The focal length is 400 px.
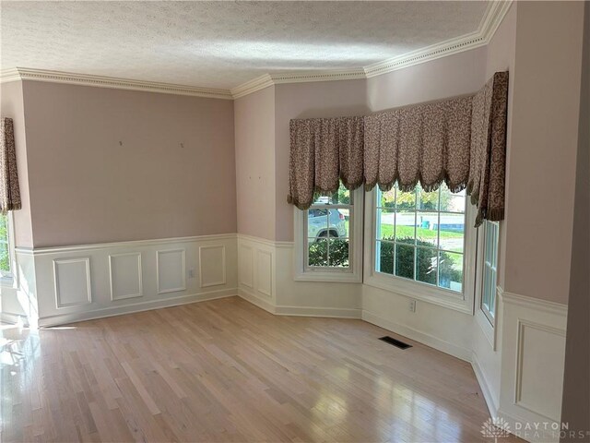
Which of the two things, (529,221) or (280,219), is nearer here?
(529,221)

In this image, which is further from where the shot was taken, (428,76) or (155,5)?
(428,76)

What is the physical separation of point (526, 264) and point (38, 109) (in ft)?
15.6

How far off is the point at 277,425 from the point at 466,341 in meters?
1.87

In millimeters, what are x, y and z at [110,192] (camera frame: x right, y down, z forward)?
(-2168, -341, 4648)

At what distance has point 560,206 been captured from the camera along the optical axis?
7.16 feet

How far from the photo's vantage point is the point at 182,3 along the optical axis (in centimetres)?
261

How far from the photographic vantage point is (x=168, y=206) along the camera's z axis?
16.5 feet

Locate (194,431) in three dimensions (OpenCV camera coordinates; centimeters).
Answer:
(-63, 131, 248)

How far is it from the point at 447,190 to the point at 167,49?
9.26 feet

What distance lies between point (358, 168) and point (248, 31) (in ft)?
5.78

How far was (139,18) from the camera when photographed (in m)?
2.86

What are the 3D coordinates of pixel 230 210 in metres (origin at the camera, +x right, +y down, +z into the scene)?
(-0.89, -0.15, 5.46)

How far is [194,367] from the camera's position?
11.1 ft

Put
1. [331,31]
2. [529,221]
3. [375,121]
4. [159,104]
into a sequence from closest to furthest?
[529,221] → [331,31] → [375,121] → [159,104]

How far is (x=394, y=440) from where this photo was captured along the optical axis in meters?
2.38

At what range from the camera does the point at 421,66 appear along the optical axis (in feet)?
12.0

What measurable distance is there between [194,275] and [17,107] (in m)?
2.72

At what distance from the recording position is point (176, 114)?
4.98 meters

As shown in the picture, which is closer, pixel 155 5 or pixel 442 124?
pixel 155 5

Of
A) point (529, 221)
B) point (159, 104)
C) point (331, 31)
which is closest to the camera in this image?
point (529, 221)

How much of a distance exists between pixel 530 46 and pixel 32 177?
4.62 metres

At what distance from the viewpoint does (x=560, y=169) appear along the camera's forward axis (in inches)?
85.7
